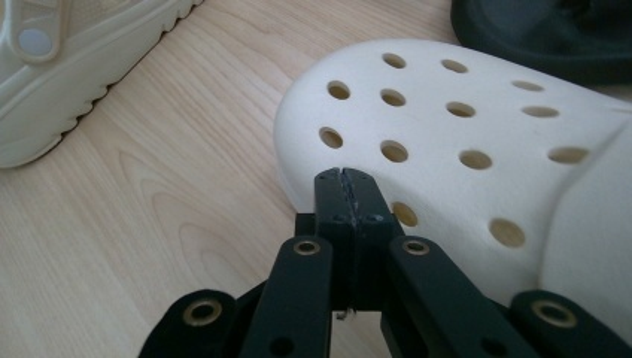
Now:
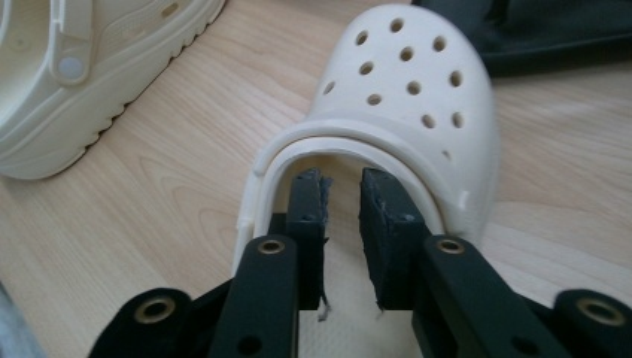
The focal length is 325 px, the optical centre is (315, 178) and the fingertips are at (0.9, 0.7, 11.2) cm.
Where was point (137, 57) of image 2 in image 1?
[121, 30]
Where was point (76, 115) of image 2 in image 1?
[47, 98]
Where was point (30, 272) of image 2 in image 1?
out of view
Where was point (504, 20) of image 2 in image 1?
[586, 8]
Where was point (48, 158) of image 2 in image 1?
[16, 146]
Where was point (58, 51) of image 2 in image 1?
[17, 21]
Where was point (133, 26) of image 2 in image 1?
out of view
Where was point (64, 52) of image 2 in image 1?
[26, 23]
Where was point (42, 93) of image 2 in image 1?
[3, 70]
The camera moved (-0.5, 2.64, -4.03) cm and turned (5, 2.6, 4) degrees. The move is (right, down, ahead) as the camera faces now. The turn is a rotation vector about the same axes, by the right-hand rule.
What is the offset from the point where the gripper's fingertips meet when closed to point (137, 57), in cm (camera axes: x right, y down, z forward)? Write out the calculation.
In image 1: (121, 30)
Lens distortion: small
Corrected for the turn = (121, 30) rotated by (-5, -2.6, -4) degrees = (98, 73)
Parallax in x = 98 - 137 = -39 px
Pixels from centre = 98 - 315 = -217 px
Depth = (focal length * move right - pixels from centre * move ahead) / parallax = (325 * (-0.5) - (-217) * (-4.03)) / (-39) = (-162.5 - 874.51) / (-39) = -1037.01 / (-39) = 26.6 cm
Right of the camera ~ -14.6 cm
Down from the camera ~ -10.1 cm
From the fingertips = (right, down, depth) - fingertips = (-14.6, -10.1, 26.6) - (0.9, 0.7, 11.2) = (-15.5, -10.8, 15.4) cm
Between the fingers? no
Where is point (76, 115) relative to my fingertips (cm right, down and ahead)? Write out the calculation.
In image 1: (47, 98)
Lens distortion: small
Corrected for the turn = (47, 98) rotated by (-5, -2.6, -4) degrees = (22, 145)
Parallax in x = 22 - 76 = -54 px
Pixels from centre = 22 - 315 = -293 px
Depth = (focal length * move right - pixels from centre * move ahead) / parallax = (325 * (-0.5) - (-293) * (-4.03)) / (-54) = (-162.5 - 1180.79) / (-54) = -1343.29 / (-54) = 24.9 cm
Right of the camera ~ -18.5 cm
Down from the camera ~ -4.9 cm
From the fingertips = (right, down, depth) - fingertips = (-18.5, -4.9, 24.9) - (0.9, 0.7, 11.2) = (-19.4, -5.6, 13.7) cm
Between the fingers? no
